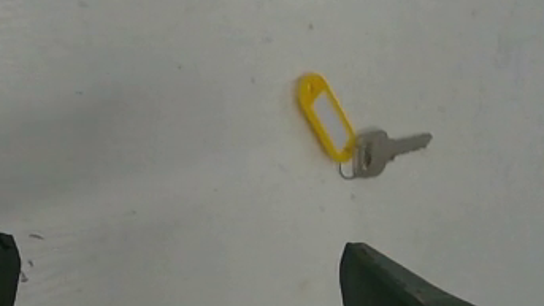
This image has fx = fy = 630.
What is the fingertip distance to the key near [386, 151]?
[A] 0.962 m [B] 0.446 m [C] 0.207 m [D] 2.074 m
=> C
